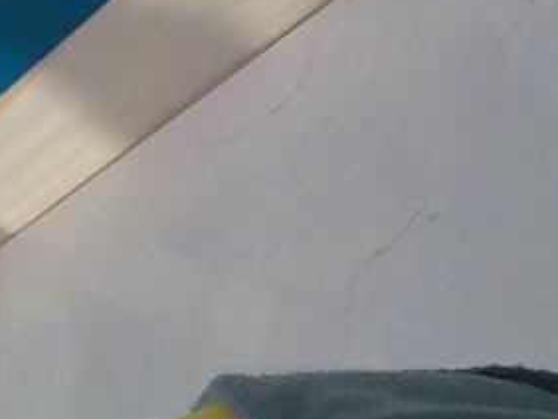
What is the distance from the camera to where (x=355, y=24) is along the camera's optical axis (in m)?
0.582

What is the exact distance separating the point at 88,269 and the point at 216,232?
0.506 ft

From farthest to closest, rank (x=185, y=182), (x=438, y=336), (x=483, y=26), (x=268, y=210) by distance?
(x=185, y=182) > (x=268, y=210) > (x=483, y=26) > (x=438, y=336)

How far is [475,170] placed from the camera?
466 mm

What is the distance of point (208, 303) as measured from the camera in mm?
569

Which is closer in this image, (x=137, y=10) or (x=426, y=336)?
(x=426, y=336)

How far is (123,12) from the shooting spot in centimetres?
59.3

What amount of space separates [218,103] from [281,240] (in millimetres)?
163

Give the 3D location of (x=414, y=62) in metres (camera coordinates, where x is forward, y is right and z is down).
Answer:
(0.530, 0.093, -0.101)

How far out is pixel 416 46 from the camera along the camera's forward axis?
0.534 m

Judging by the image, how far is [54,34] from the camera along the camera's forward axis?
59.9cm

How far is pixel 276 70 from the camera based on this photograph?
621mm

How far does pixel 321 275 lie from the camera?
0.511 m

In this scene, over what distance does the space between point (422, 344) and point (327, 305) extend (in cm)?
7.6

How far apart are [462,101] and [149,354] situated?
0.294 metres

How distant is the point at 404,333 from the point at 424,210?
0.250ft

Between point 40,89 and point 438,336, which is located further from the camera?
point 40,89

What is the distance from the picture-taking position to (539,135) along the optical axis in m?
0.447

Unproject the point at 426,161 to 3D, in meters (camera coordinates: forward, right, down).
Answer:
(0.493, 0.093, -0.031)

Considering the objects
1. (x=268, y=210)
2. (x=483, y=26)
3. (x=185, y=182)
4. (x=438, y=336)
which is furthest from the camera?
(x=185, y=182)

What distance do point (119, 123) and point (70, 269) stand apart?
140 mm

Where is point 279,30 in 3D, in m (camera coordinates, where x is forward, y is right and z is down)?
(0.629, 0.001, -0.147)

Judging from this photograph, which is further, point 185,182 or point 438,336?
point 185,182
